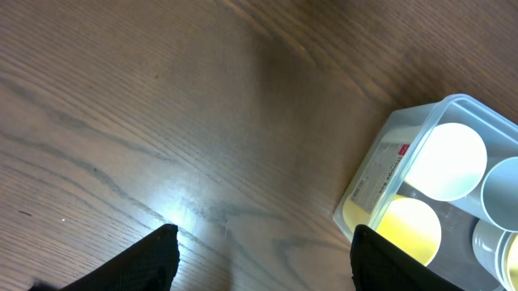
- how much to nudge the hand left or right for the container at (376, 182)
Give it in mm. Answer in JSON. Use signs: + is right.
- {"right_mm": 120}
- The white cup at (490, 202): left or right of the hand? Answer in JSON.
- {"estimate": "right"}
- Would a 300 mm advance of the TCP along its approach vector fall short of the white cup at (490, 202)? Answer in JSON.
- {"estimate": false}
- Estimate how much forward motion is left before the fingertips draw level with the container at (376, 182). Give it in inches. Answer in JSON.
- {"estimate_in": 6.1}
